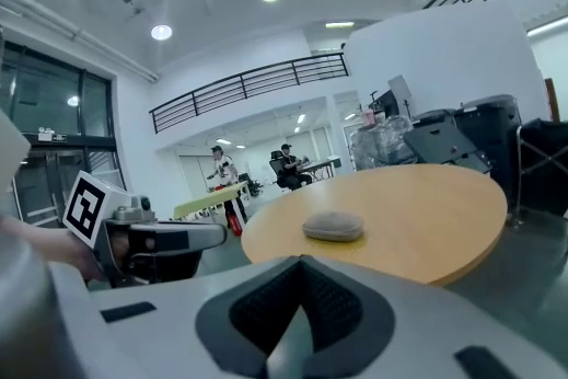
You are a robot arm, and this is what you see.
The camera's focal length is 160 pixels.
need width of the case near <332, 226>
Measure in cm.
7.7 cm
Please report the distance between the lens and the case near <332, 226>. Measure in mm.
393 mm
